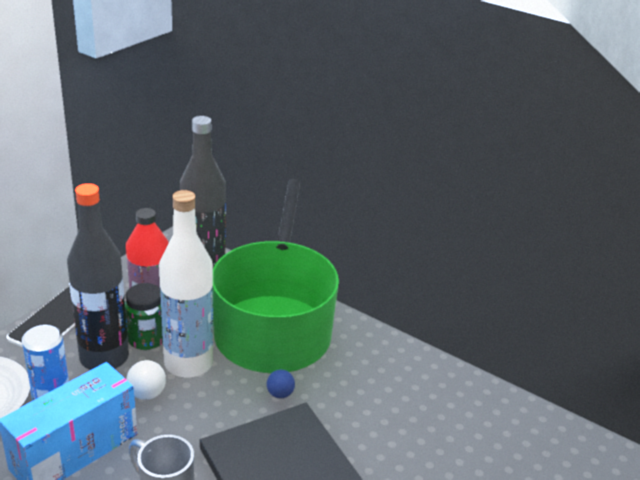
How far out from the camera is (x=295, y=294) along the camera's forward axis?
1.457 metres

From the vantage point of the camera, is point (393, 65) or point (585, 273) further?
point (393, 65)

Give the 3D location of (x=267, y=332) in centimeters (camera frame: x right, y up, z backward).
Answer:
(-7.9, -13.8, -126.3)

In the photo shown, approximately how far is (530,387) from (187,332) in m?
1.499

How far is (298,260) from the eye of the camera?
1.419 meters

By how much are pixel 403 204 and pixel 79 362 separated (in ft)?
6.976

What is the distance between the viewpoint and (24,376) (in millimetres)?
1245

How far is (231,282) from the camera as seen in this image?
140.9 cm

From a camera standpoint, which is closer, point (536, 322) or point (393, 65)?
point (536, 322)

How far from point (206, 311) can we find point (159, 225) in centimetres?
186.5

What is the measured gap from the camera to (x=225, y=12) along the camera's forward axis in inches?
196.41

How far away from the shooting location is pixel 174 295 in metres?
1.207

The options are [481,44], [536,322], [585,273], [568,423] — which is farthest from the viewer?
[481,44]

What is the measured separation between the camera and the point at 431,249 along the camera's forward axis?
303.7 centimetres

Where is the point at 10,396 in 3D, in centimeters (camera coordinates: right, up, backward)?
(-45.0, -22.7, -122.6)

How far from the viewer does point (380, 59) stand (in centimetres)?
452.8

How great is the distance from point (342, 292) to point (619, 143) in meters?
1.789
